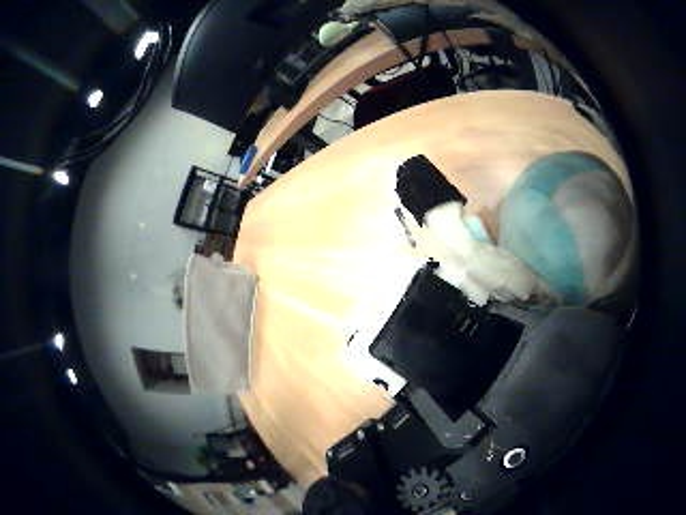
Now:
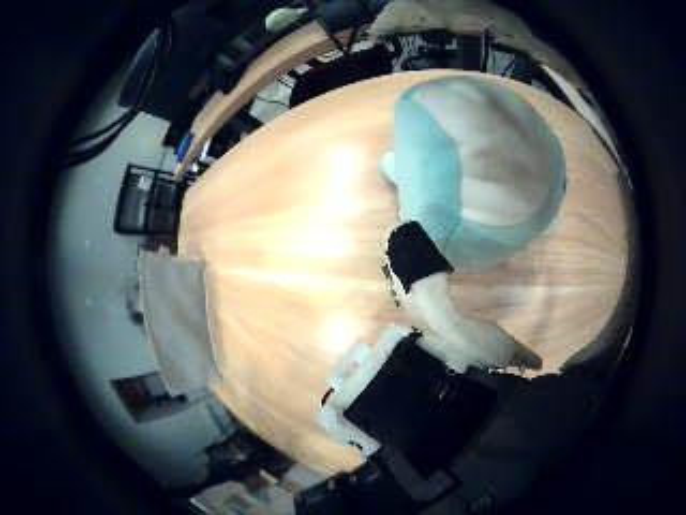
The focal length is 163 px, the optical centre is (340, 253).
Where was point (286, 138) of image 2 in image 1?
[354, 158]
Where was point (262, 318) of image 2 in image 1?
[306, 356]
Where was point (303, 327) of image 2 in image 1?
[351, 382]
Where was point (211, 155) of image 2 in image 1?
[276, 170]
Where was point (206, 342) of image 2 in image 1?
[243, 353]
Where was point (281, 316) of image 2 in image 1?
[328, 362]
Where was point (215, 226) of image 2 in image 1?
[272, 243]
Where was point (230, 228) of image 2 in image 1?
[286, 250]
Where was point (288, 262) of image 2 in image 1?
[347, 307]
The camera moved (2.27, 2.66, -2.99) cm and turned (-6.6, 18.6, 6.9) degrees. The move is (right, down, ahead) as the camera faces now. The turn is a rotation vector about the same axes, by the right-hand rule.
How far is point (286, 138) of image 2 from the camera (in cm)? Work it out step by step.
In image 1: (354, 158)
Lens distortion: too large to triangulate
Depth ≈ 20.7 cm
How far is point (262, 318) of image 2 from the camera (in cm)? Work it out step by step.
In image 1: (306, 356)
Lens distortion: too large to triangulate
Depth ≈ 21.1 cm
